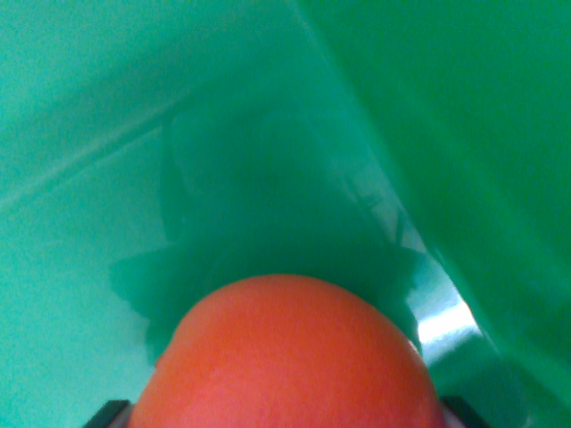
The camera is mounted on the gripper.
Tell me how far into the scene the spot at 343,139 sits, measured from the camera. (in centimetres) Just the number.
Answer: 15.4
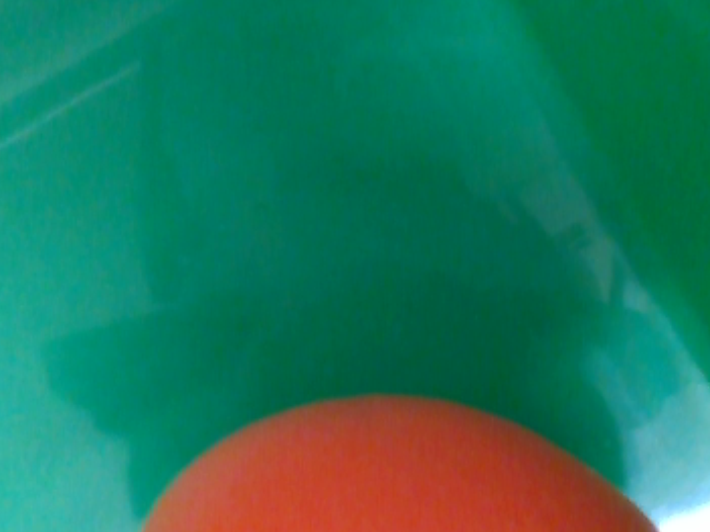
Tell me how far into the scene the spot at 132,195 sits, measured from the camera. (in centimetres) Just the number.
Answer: 17.6
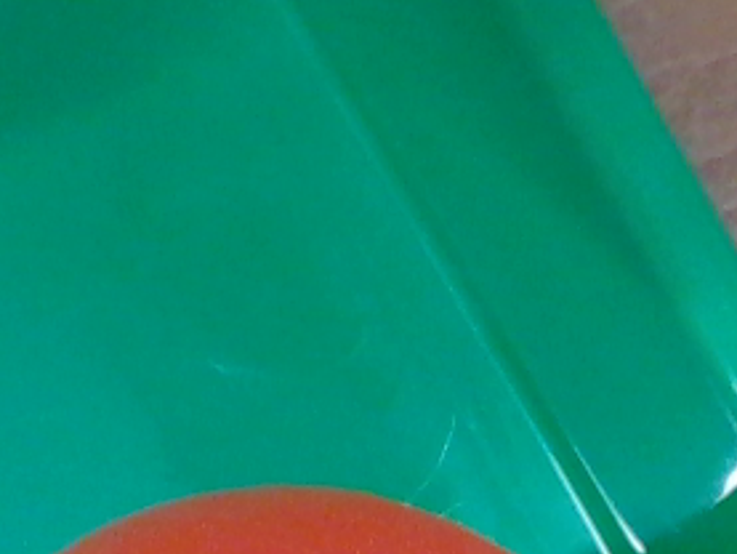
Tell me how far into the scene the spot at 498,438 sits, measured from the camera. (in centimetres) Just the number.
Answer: 35.6
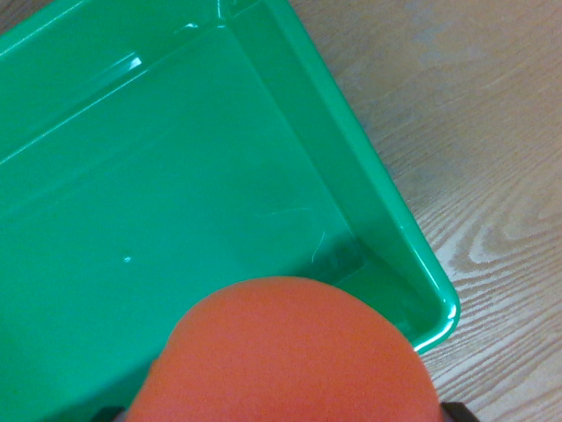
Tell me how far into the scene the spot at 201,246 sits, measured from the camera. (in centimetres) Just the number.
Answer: 46.7
